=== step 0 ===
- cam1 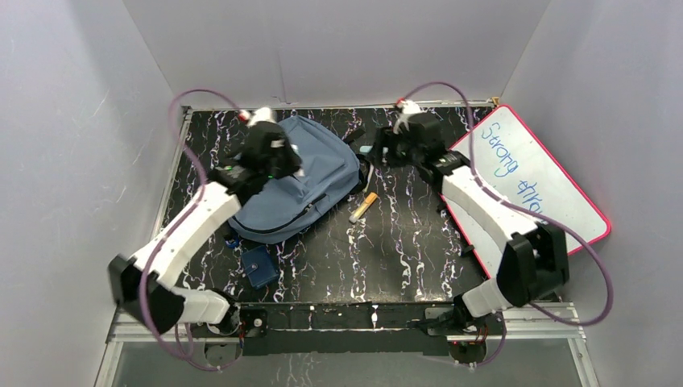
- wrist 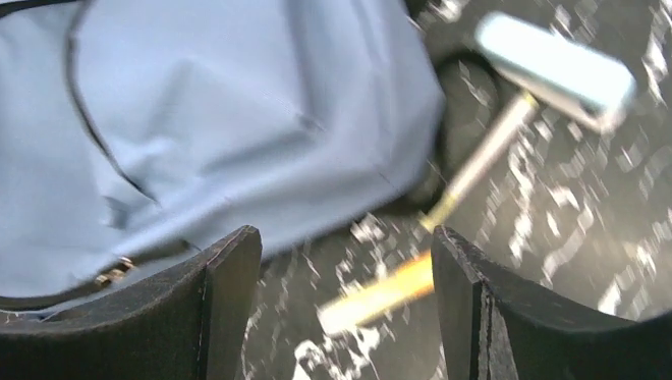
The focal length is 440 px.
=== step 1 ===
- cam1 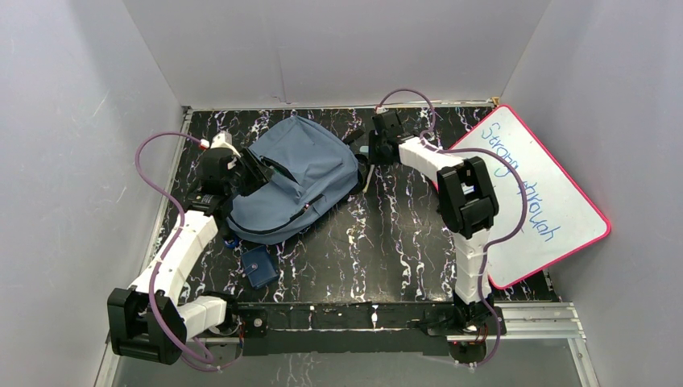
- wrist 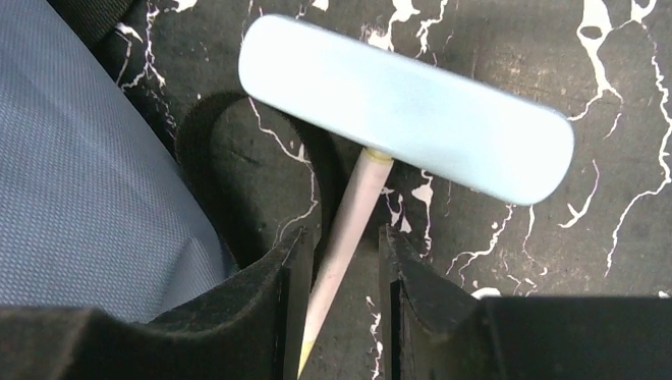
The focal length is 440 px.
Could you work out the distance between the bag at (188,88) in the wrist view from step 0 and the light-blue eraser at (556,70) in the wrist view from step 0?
Approximately 22.7 centimetres

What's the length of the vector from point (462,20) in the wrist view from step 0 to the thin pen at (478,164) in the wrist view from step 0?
Approximately 11.8 centimetres

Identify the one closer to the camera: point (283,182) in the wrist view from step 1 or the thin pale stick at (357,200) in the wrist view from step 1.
The thin pale stick at (357,200) in the wrist view from step 1

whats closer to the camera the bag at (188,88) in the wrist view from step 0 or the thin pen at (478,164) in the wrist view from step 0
The bag

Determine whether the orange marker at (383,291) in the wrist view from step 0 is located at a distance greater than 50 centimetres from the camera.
Nope

